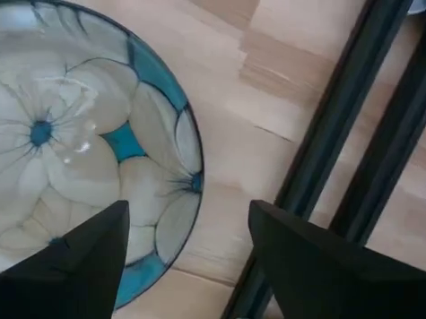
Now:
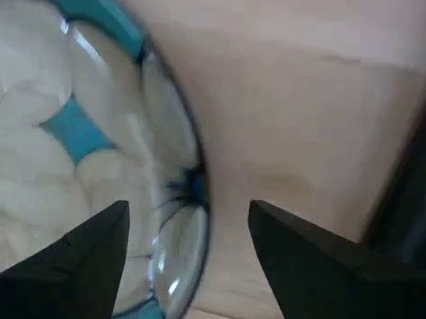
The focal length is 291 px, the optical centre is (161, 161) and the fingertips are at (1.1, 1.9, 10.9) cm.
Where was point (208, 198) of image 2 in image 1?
[200, 191]
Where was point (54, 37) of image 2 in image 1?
[127, 87]
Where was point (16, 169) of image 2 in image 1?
[74, 159]
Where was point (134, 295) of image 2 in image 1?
[144, 248]
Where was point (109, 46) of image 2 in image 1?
[164, 100]
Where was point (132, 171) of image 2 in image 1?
[156, 170]
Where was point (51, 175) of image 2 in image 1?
[99, 168]
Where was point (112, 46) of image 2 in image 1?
[165, 101]
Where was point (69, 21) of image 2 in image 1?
[141, 81]
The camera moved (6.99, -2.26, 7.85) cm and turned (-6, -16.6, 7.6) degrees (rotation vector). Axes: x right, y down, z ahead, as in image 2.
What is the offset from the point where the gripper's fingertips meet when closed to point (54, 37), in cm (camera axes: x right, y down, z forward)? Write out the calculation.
Same point in image 1: (127, 87)
Lens distortion: small
Without the rotation = (127, 87) rotated by (6, 16.6, -7.6) degrees = (200, 53)
Shift in x = 200 − 54 = 146 px
Pixels from centre = 200 − 161 = 39 px
Depth = (focal length × move right − pixels from centre × move ahead) ÷ shift = (291 × 6.99 − 39 × 7.85) ÷ 146 = (2034.09 − 306.15) ÷ 146 = 1727.94 ÷ 146 = 11.8 cm
Right of the camera = (x − centre x) × depth ÷ focal length = (54 − 161) × 11.8 ÷ 291 = -4.3 cm
Down from the camera = (y − centre y) × depth ÷ focal length = (37 − 161) × 11.8 ÷ 291 = -5.0 cm
Offset = (right, down, depth) − fingertips = (-4.3, -5.0, 11.8) − (1.1, 1.9, 10.9) = (-5.4, -6.9, 0.9) cm
Is that point where the fingertips would close? no
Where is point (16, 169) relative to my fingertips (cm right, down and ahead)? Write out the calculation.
Same point in image 1: (74, 159)
Lens distortion: small
Without the rotation = (74, 159) rotated by (6, 16.6, -7.6) degrees = (159, 135)
Shift in x = 159 − 16 = 143 px
Pixels from centre = 159 − 161 = -2 px
Depth = (focal length × move right − pixels from centre × move ahead) ÷ shift = (291 × 6.99 − (-2) × 7.85) ÷ 143 = (2034.09 − (-15.7)) ÷ 143 = 2049.79 ÷ 143 = 14.3 cm
Right of the camera = (x − centre x) × depth ÷ focal length = (16 − 161) × 14.3 ÷ 291 = -7.1 cm
Down from the camera = (y − centre y) × depth ÷ focal length = (169 − 161) × 14.3 ÷ 291 = 0.4 cm
Offset = (right, down, depth) − fingertips = (-7.1, 0.4, 14.3) − (1.1, 1.9, 10.9) = (-8.2, -1.5, 3.4) cm
Is that point where the fingertips would close? no
